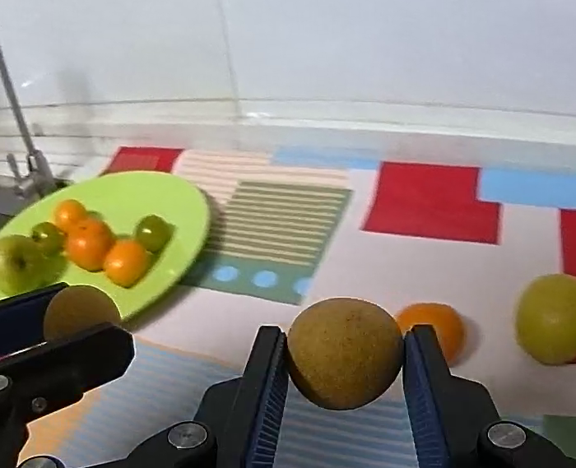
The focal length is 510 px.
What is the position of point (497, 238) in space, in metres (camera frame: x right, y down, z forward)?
(0.153, 0.005, 0.350)

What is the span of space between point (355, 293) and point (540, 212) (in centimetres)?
16.2

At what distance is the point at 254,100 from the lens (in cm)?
47.2

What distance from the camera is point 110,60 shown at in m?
0.506

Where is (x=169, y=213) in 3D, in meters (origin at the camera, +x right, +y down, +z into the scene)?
(-0.101, -0.017, 0.423)

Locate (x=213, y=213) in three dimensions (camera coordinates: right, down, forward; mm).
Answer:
(-64, -17, 432)

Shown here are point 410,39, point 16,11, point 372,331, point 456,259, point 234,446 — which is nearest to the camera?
point 234,446

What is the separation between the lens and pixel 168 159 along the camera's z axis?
0.500 metres

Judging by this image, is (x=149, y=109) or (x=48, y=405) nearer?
(x=48, y=405)

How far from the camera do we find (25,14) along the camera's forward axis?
510mm

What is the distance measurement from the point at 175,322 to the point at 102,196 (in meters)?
0.188

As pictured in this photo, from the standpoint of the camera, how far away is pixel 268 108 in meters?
0.472

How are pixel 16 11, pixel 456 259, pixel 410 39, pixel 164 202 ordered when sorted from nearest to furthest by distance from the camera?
pixel 456 259 → pixel 410 39 → pixel 164 202 → pixel 16 11

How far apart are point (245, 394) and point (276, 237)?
11.72 inches

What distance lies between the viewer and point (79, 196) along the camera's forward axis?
1.521 ft

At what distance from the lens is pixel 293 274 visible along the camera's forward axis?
0.354m

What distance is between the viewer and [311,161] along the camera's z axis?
0.451 meters

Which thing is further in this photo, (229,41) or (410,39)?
(229,41)

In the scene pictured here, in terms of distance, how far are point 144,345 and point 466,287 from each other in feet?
0.706

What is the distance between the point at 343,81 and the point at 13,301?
1.132 ft

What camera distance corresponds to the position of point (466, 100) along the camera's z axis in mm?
393

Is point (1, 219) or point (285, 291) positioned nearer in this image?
point (285, 291)

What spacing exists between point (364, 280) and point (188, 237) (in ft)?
0.445
